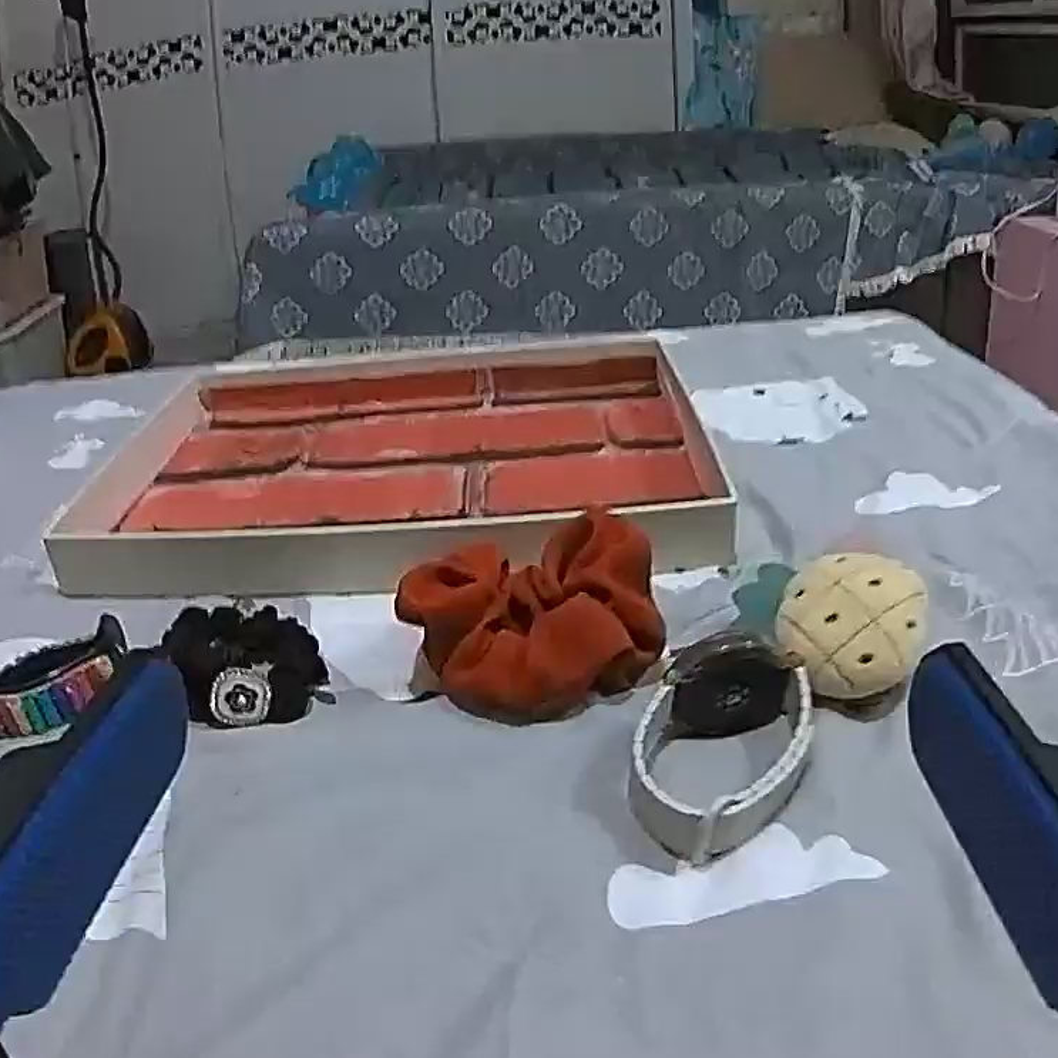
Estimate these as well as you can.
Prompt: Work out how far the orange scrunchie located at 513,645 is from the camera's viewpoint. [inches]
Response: ~11.9 in.

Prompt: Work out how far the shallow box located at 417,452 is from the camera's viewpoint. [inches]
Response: ~20.6 in.

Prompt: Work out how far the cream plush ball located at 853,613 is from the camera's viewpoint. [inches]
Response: ~11.1 in.

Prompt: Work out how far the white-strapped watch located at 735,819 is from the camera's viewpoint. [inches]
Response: ~9.0 in.

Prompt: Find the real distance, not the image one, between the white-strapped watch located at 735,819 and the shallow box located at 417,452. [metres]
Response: ~0.334 m.

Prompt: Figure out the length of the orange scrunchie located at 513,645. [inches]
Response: ~3.3 in.

